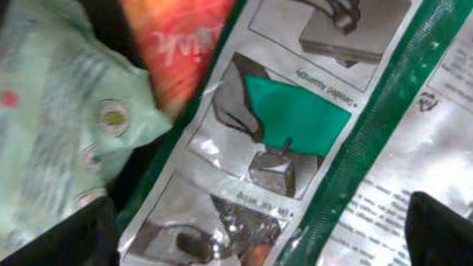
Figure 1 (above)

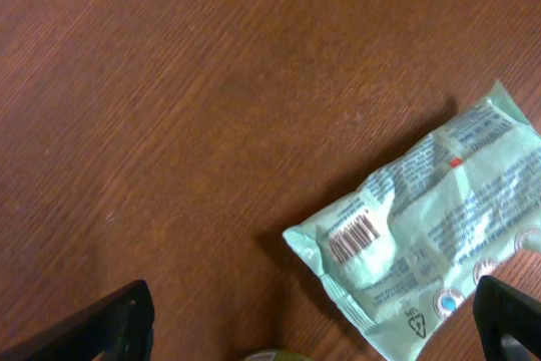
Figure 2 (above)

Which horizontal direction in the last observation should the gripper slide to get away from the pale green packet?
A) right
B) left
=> B
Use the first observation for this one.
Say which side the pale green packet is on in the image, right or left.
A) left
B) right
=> A
